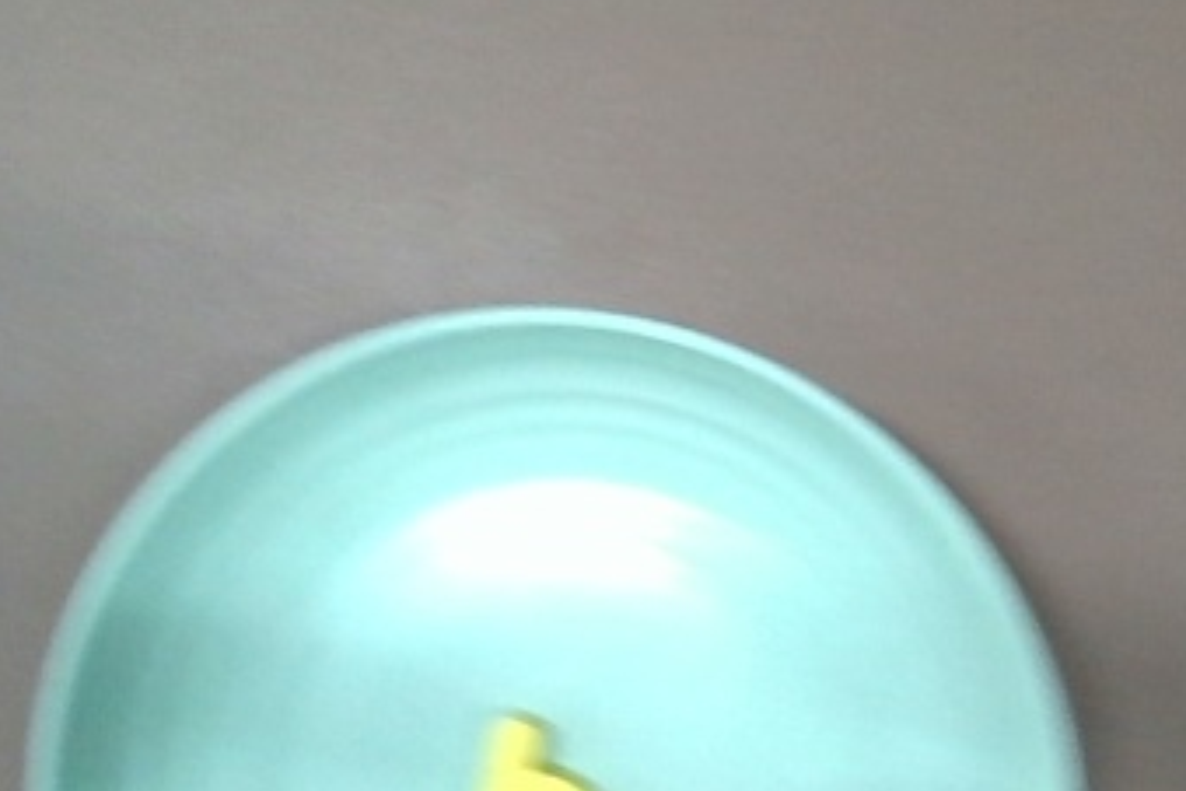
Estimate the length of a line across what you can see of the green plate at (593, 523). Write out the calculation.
True span: about 19.6 cm
Edges: (34, 755), (1064, 700)
Apparent span = sqrt((1064 - 34)^2 + (755 - 700)^2) = 1031 px
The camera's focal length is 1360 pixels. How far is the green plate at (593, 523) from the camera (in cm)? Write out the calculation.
Distance = focal length * true span / apparent span = 1360 * 19.6 / 1031 = 25.9 cm
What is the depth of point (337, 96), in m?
0.279
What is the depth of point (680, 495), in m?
0.269
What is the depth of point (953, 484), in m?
0.271
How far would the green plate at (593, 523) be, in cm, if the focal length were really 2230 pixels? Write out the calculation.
Distance = focal length * true span / apparent span = 2230 * 19.6 / 1031 = 42.4 cm
